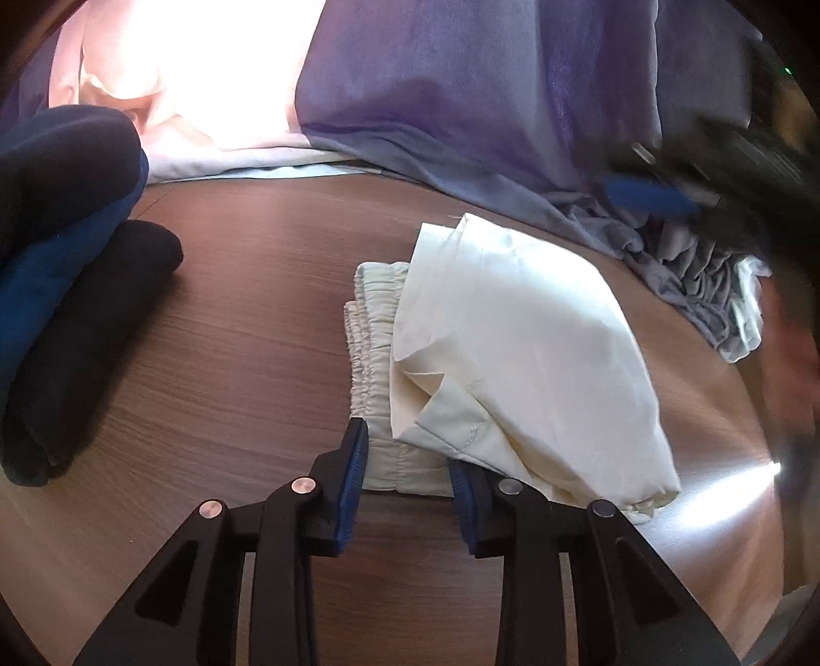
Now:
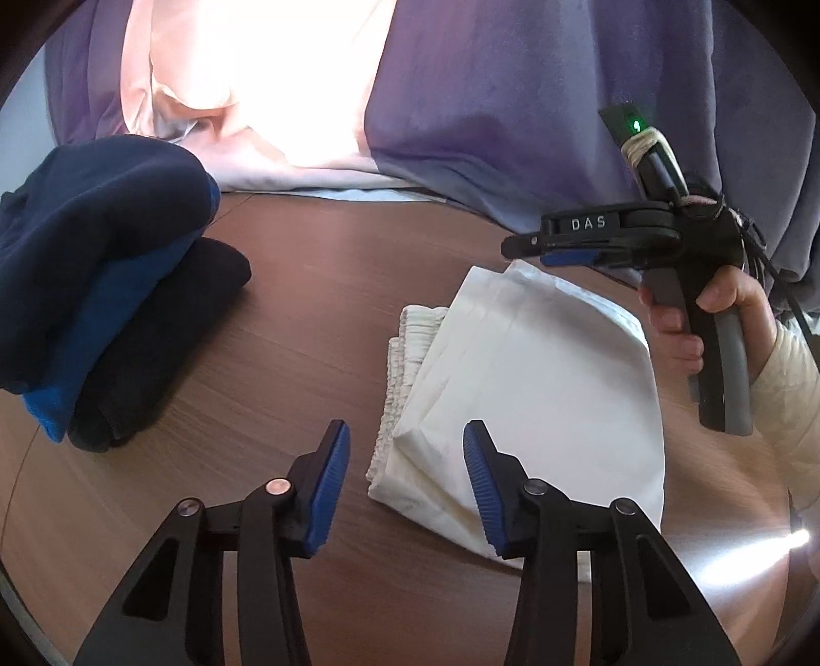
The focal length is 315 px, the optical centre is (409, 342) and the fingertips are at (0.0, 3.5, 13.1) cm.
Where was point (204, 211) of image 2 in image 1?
[131, 175]
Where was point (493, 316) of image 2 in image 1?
[458, 267]
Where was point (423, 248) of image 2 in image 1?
[362, 216]
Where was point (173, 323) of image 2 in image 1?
[102, 316]
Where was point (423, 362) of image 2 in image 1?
[395, 318]
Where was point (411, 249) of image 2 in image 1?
[350, 218]
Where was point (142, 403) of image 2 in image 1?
[76, 419]
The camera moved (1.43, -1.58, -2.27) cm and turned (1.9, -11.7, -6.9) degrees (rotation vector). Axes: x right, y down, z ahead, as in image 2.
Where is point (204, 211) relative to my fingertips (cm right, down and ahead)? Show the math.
Match in image 1: (131, 175)
Lens distortion: too large to triangulate
Depth ≈ 14.1 cm
Right of the camera ≈ -11.8 cm
Down from the camera ≈ -7.5 cm
Offset = (right, down, depth) - fingertips = (-11.8, -7.5, 14.1) - (0.0, 3.5, 13.1) = (-11.8, -11.0, 1.0) cm
Between the fingers? no
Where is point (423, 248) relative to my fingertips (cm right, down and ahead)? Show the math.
Match in image 1: (362, 216)
Lens distortion: too large to triangulate
Depth ≈ 30.7 cm
Right of the camera ≈ 1.4 cm
Down from the camera ≈ -9.4 cm
Offset = (right, down, depth) - fingertips = (1.4, -9.4, 30.7) - (0.0, 3.5, 13.1) = (1.4, -12.9, 17.6) cm
Between the fingers? no
